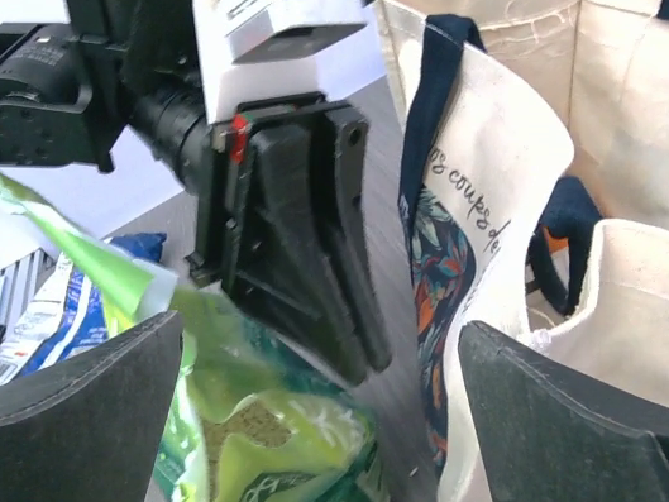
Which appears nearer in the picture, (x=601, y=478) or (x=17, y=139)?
(x=601, y=478)

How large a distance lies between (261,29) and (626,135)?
0.909 feet

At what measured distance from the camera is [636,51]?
0.309m

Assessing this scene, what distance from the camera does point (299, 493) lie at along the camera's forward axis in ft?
0.795

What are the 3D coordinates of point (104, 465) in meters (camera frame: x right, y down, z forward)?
(-0.046, 0.043, 0.097)

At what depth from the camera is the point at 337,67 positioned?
858 millimetres

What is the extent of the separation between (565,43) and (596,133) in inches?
2.72

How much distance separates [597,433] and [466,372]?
0.068m

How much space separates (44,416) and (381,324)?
17.6 cm

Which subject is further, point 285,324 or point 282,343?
point 282,343

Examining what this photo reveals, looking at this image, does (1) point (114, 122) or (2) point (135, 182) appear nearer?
(1) point (114, 122)

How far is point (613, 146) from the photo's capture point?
0.353 m

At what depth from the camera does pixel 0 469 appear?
0.066m

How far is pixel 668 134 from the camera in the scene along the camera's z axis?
31.3 cm

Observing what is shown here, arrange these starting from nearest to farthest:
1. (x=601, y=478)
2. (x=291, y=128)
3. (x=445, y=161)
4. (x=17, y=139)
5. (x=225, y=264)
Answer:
(x=601, y=478) → (x=291, y=128) → (x=225, y=264) → (x=17, y=139) → (x=445, y=161)

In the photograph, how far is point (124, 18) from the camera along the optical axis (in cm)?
22.7

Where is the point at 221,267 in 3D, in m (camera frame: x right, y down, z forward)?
(-0.055, 0.008, 0.242)

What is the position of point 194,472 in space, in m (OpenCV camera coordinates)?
(-0.058, 0.091, 0.199)

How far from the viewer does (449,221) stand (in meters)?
0.344

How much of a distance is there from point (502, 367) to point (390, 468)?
306mm

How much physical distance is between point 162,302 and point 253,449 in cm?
7.7

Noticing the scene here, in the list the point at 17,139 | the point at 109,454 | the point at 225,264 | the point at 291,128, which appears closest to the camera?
the point at 109,454

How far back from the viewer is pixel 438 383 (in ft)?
1.014
